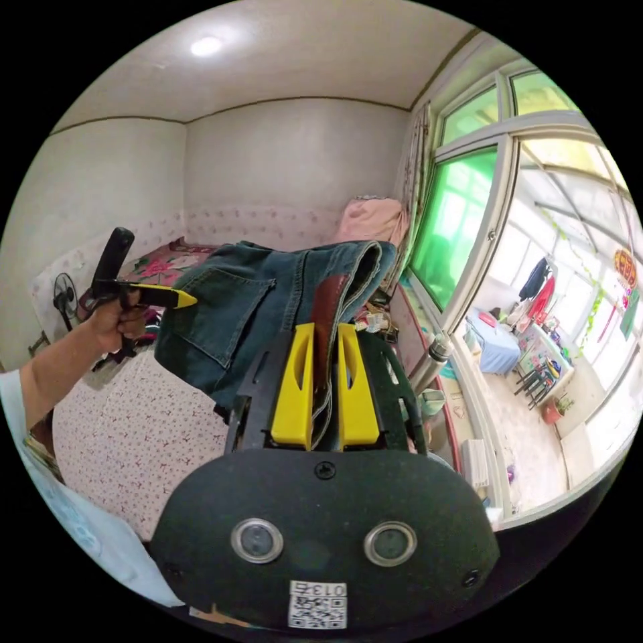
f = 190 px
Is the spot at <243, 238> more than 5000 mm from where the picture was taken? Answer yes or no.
no

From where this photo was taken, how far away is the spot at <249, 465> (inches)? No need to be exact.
2 in

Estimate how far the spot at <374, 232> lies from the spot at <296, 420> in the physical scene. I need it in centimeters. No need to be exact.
163 cm

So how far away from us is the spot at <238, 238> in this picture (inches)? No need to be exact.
96 in

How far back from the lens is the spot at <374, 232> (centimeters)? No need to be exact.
141 cm

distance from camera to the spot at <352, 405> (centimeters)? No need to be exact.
7 cm

